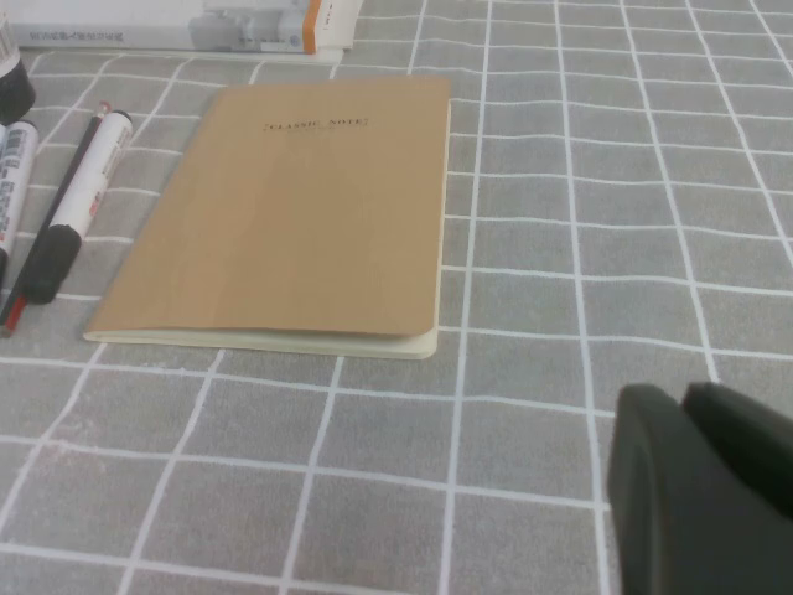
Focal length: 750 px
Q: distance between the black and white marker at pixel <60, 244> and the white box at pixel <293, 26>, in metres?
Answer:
0.224 m
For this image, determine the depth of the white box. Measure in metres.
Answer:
0.476 m
